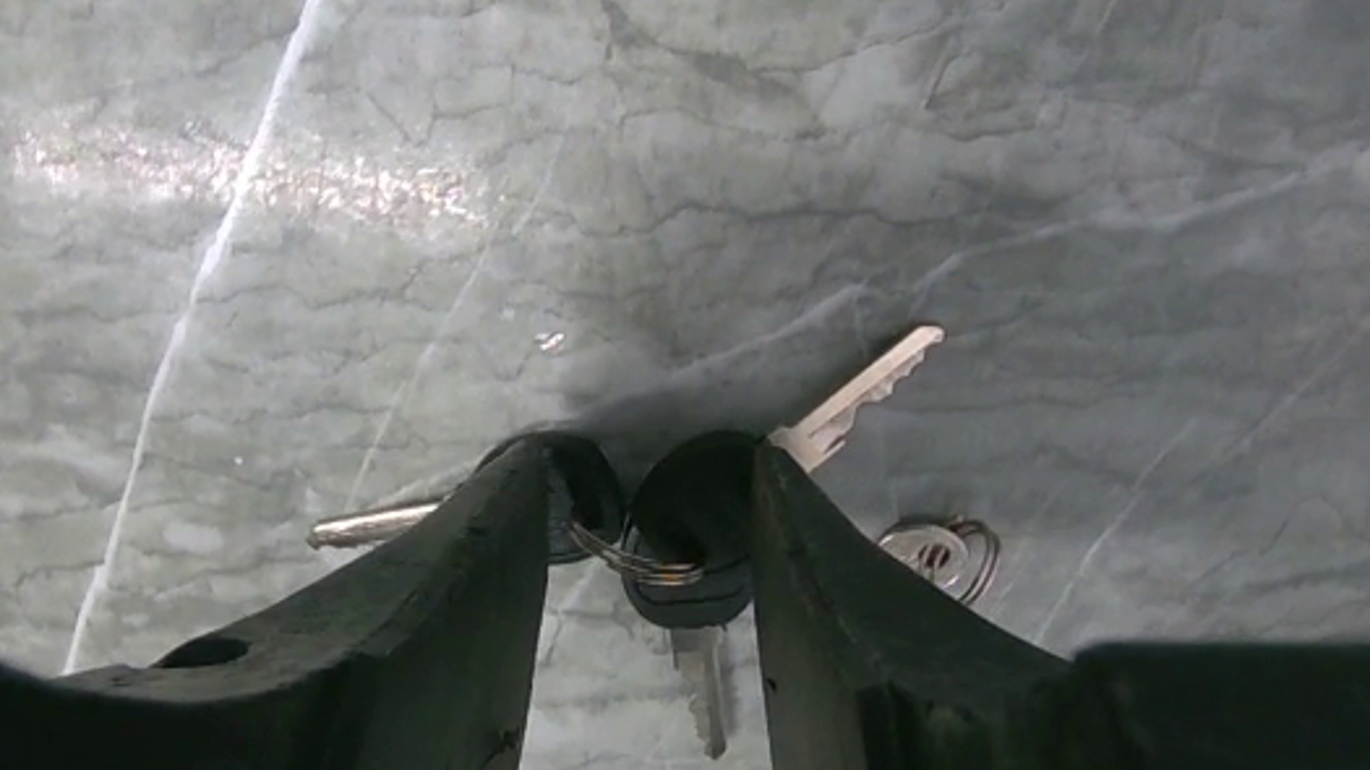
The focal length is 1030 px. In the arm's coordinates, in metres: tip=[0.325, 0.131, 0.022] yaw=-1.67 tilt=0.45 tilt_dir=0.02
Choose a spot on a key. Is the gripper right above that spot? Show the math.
Key: at (695, 533)
Where the gripper would land: (652, 428)
Error right in the image ~ 0.008 m
Error up in the image ~ -0.016 m
Image right, in the arm's axes = (cos(yaw), sin(yaw)) = (cos(-1.67), sin(-1.67)) = (-0.099, -0.995)
Image up, in the arm's axes = (-sin(yaw), cos(yaw)) = (0.995, -0.099)
Move = error right * image right + error up * image up = 0.008 * (-0.099, -0.995) + (-0.016) * (0.995, -0.099) = (-0.017, -0.006) m
Target = tip + move = (0.325, 0.131) + (-0.017, -0.006) = (0.308, 0.125) m
Length of the move = sqrt((-0.017)**2 + (-0.006)**2) = 0.018 m
Lined up (within 0.02 m)? 0.018 < 0.02, so yes
